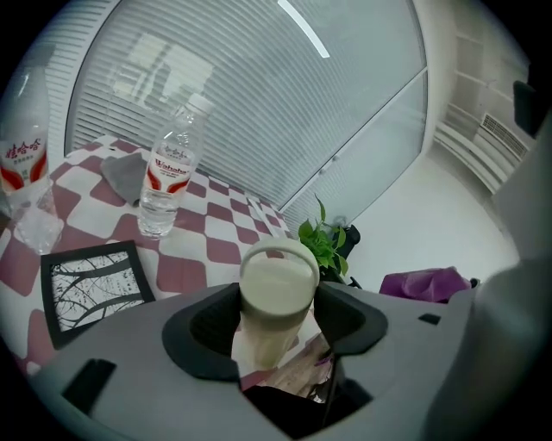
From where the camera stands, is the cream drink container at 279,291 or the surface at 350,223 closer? Going with the cream drink container at 279,291.
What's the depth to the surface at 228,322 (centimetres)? Roughly 6.6 centimetres.
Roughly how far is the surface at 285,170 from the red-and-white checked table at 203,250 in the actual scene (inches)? It comes to 21.1 inches.
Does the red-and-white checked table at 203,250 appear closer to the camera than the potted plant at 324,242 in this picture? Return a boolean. true
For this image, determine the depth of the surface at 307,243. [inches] About 14.0 inches.
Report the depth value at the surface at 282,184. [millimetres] It's about 692 millimetres away.
